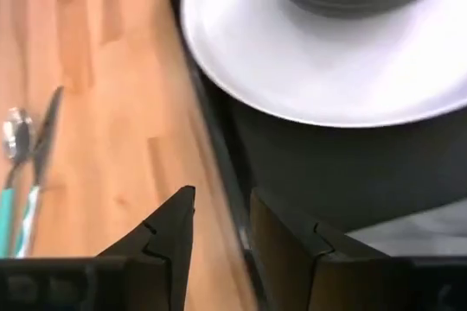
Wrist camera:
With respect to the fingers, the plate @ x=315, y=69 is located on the right.
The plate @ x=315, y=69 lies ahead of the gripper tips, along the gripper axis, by thirteen centimetres.
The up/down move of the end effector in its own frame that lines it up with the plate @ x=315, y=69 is four centimetres up.
